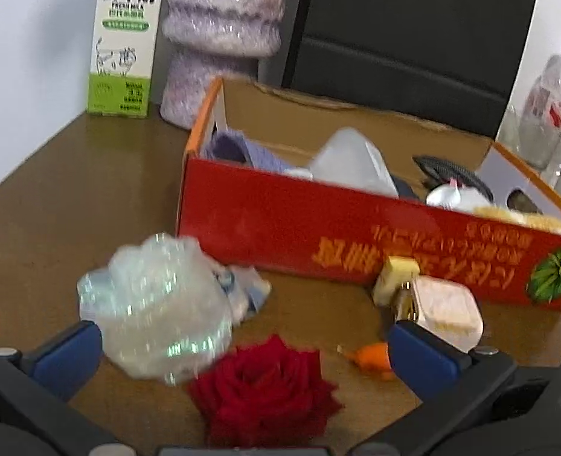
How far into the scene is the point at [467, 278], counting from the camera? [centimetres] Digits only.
30.3

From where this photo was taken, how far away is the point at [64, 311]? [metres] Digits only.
0.222

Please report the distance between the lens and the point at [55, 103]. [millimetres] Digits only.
583

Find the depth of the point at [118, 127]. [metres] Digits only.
0.466

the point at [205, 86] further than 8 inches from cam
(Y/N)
Y

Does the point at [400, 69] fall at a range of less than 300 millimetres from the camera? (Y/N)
N

